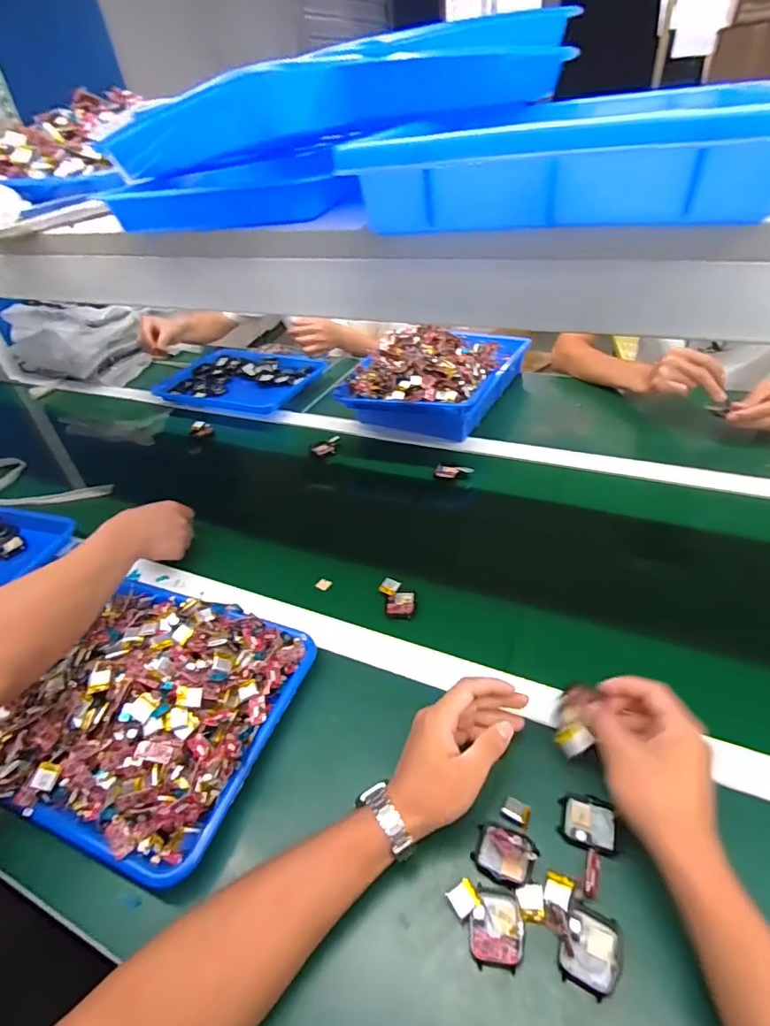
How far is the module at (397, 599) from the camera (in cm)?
61.7
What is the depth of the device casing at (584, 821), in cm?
41.4
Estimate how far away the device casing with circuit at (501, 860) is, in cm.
40.1
